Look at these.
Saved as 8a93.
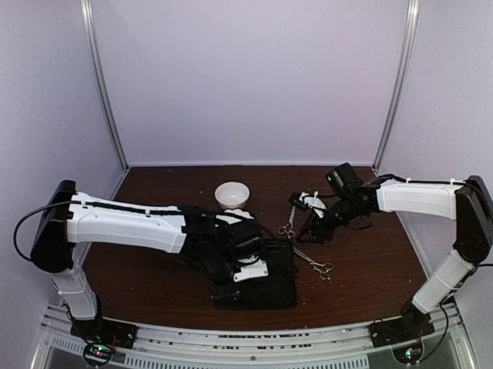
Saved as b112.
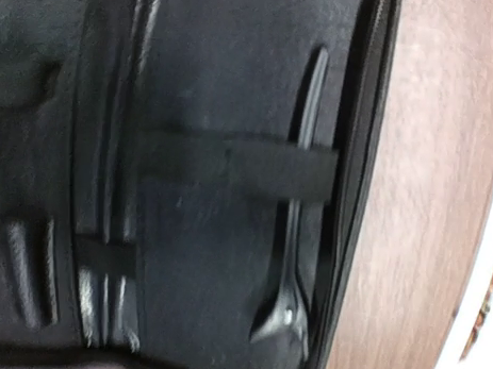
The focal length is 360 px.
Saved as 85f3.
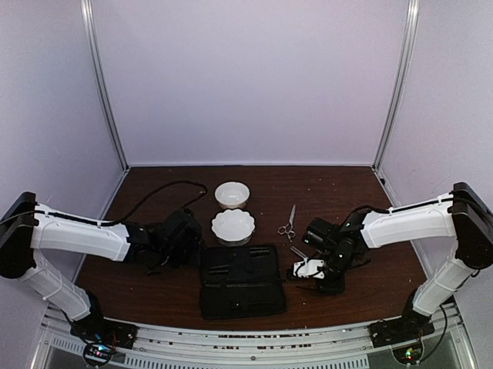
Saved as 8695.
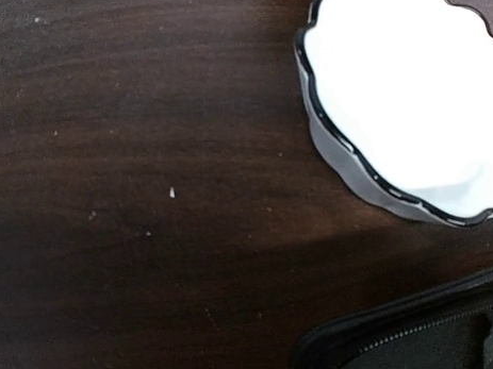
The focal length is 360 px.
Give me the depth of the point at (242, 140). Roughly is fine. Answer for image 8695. Close to 17 centimetres.
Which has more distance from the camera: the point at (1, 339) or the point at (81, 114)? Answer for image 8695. The point at (81, 114) is further.
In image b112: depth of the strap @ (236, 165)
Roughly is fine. 13 centimetres, roughly.
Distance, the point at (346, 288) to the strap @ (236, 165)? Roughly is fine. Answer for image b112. roughly 7 centimetres
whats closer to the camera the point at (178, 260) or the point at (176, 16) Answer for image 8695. The point at (178, 260) sits closer.
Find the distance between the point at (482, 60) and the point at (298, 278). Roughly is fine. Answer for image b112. It comes to 12 centimetres.
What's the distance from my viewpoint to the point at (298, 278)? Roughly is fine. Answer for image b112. 13 centimetres.
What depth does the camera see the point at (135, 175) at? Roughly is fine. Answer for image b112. I'd estimate 14 centimetres.
